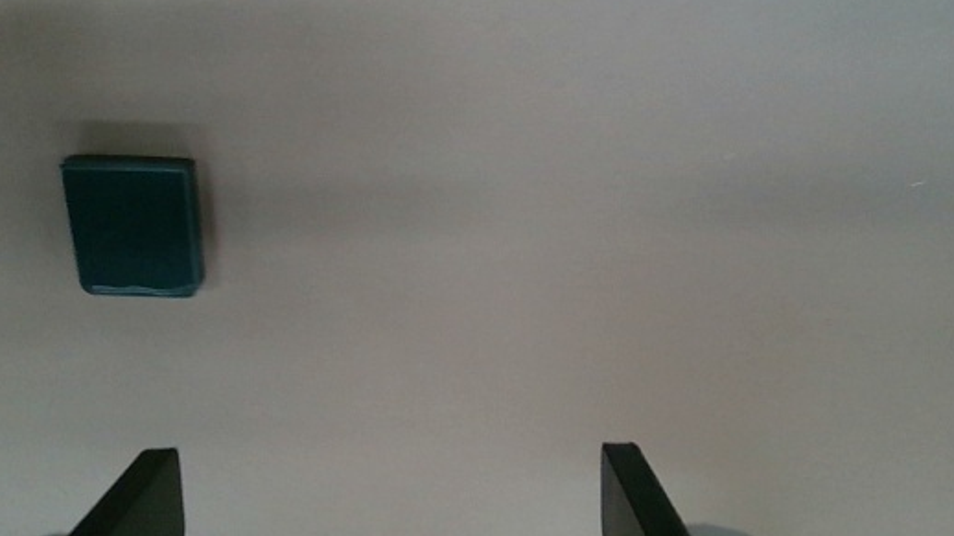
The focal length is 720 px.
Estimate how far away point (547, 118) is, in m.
0.39
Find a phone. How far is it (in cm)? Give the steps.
Position in the image: (131, 225)
Edges: (70, 226), (201, 226)
Size in pixels = 201 − 70 = 131 px
Real size ≈ 7.3 cm
Distance from the camera = focal length × real size / size in pixels = 720 × 7.3 / 131 = 40.1 cm
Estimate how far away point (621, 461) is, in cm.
13.9
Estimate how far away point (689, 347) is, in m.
0.44
